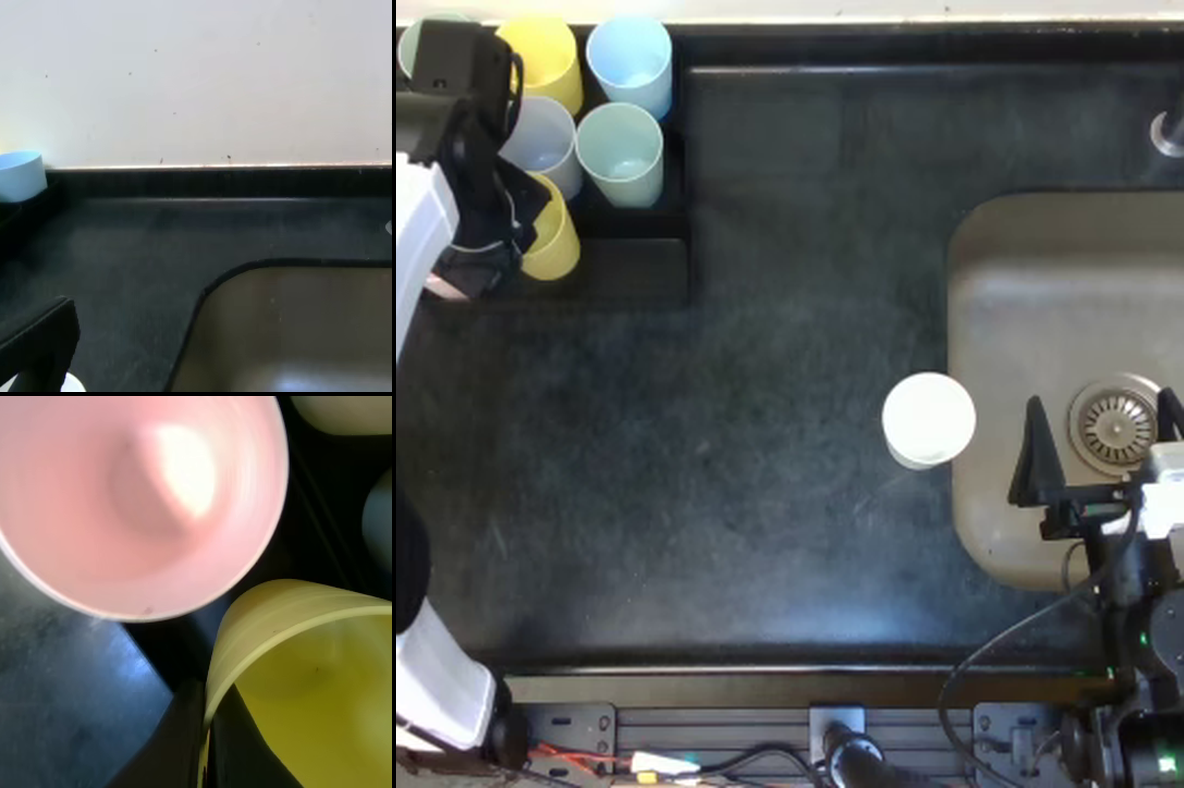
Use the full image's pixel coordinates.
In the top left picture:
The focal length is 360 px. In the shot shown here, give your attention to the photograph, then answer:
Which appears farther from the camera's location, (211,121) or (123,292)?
(211,121)

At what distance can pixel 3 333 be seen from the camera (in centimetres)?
8.2

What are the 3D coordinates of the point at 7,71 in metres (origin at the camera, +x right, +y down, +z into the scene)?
(-0.253, -0.171, 0.530)

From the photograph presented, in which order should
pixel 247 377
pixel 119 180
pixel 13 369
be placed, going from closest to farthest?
1. pixel 13 369
2. pixel 247 377
3. pixel 119 180

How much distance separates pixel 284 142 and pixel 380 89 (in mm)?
138

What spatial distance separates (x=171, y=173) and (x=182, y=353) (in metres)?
0.281

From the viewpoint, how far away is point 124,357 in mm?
293

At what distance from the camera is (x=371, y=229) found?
0.390 m

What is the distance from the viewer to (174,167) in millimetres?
519

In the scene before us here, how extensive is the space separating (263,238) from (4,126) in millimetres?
421

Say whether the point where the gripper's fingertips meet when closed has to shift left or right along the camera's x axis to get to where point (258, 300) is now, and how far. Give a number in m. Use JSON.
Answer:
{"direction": "right", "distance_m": 0.044}

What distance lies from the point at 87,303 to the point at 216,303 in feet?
0.412

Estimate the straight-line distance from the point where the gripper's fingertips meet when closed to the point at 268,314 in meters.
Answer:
0.236

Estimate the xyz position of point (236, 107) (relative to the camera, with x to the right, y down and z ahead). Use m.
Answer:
(0.055, -0.118, 0.474)

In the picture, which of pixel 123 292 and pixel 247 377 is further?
pixel 123 292

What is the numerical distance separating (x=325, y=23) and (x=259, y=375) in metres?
0.383

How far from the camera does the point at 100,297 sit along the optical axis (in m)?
0.370

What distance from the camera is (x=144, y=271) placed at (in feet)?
1.289

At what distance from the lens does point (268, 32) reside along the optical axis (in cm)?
42.4

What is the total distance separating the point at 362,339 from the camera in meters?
0.274

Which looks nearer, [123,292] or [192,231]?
[123,292]

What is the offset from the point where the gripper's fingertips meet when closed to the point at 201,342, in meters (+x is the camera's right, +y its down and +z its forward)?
(-0.010, 0.087, 0.203)

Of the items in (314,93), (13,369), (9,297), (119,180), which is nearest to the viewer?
(13,369)

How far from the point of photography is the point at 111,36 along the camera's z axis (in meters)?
0.473

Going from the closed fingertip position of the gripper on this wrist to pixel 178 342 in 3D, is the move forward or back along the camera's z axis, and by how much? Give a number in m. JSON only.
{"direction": "forward", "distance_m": 0.197}

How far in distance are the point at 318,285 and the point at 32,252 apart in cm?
33.4

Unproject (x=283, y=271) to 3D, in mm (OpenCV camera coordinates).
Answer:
(91, 79, 361)
